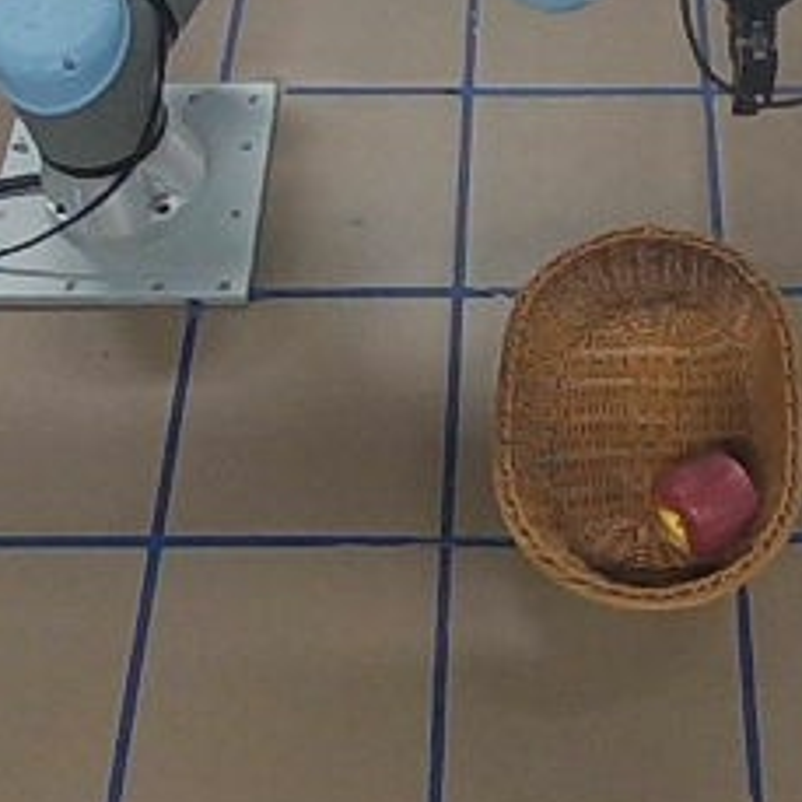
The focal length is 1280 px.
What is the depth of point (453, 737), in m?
0.98
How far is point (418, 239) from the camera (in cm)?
120.8
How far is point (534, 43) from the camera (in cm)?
133.2
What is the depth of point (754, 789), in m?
0.97
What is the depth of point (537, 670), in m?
1.01
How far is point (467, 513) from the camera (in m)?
1.08
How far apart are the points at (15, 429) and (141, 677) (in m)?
0.26
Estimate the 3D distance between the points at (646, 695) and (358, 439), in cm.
32.8
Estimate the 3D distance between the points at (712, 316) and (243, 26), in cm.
59.8
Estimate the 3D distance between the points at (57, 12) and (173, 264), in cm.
24.9
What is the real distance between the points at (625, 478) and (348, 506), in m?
0.23
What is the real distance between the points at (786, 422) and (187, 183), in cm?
58.4
